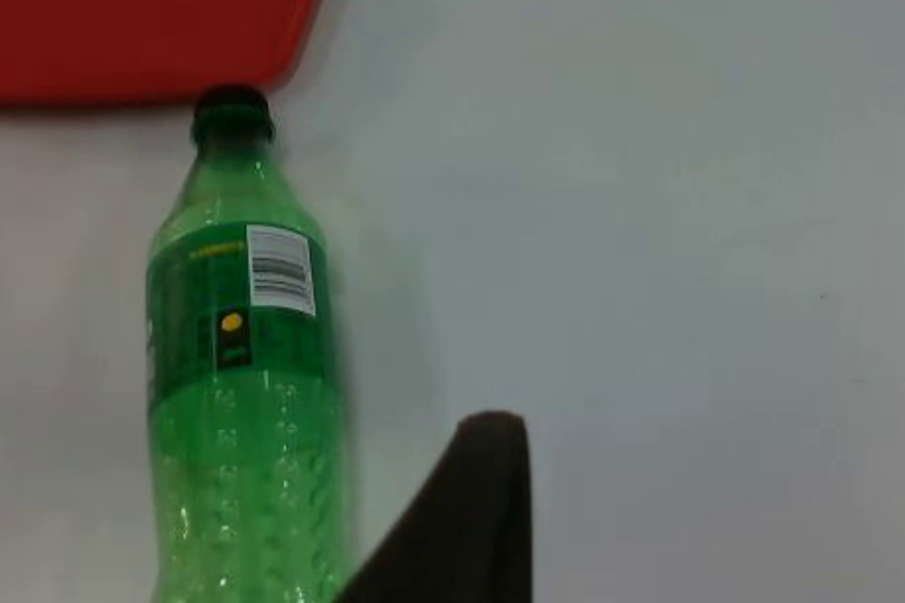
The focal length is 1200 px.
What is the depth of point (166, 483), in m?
0.36
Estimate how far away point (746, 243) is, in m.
0.47
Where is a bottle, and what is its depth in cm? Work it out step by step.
Pixel: (239, 328)
Endpoints: (148, 348), (333, 342)
Apparent span = sqrt((333 - 148)^2 + (348 - 342)^2) = 185 px
Actual span ≈ 5.8 cm
Depth = focal length * actual span / apparent span = 1200 * 5.8 / 185 = 37.6 cm
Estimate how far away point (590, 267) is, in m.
0.46
